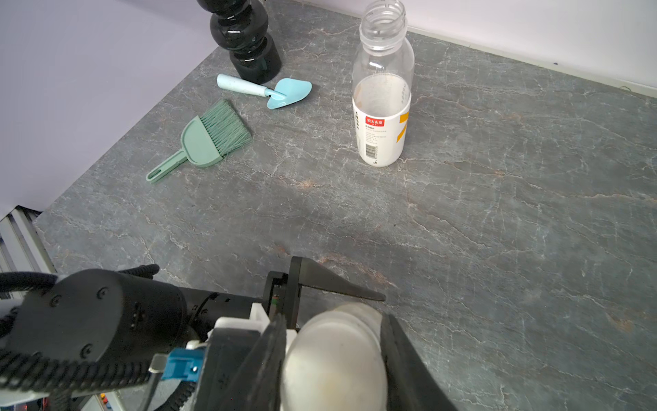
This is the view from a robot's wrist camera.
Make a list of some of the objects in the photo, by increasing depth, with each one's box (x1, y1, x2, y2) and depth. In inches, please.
- clear plastic bottle: [352, 0, 414, 167]; 8.6 in
- black glossy vase: [197, 0, 281, 84]; 15.0 in
- green hand brush: [146, 100, 252, 183]; 16.6 in
- light blue trowel: [217, 74, 312, 109]; 16.9 in

